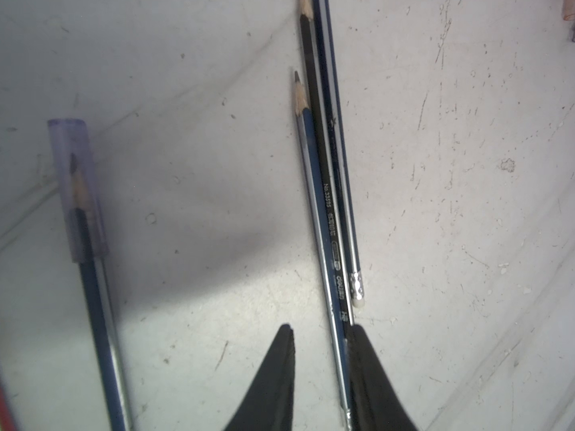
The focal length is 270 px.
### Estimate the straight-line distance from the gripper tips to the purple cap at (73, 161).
10.6 centimetres

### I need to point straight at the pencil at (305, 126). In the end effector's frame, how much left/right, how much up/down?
left: 0.9 centimetres; up: 5.5 centimetres

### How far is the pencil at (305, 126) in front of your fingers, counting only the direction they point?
6.1 centimetres

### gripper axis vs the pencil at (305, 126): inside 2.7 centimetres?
no

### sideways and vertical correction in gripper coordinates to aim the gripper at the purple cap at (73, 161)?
left: 8.8 centimetres; up: 5.3 centimetres

